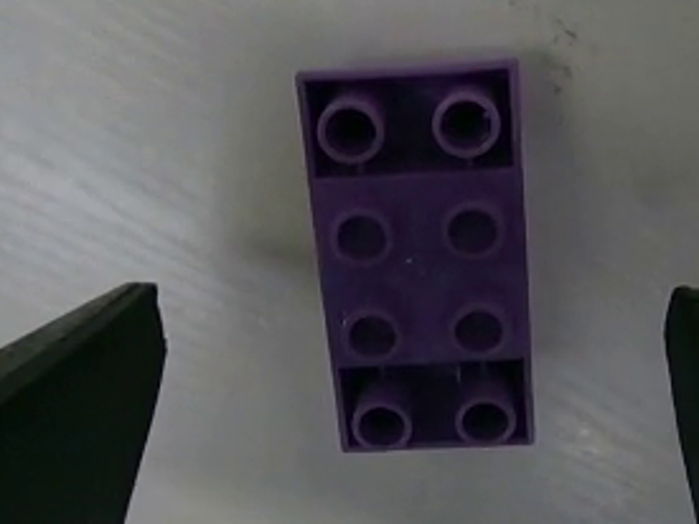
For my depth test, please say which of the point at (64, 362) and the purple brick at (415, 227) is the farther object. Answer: The purple brick at (415, 227) is further away.
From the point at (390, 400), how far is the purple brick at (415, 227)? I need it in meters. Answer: Somewhere around 0.028 m.
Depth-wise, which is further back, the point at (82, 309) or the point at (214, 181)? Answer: That would be the point at (214, 181).
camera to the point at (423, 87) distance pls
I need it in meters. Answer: 0.138 m or so.
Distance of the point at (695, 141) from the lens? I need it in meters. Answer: I'd estimate 0.155 m.
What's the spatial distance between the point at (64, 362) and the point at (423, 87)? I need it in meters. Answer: 0.059 m
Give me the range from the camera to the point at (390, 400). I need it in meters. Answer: Roughly 0.155 m from the viewpoint.
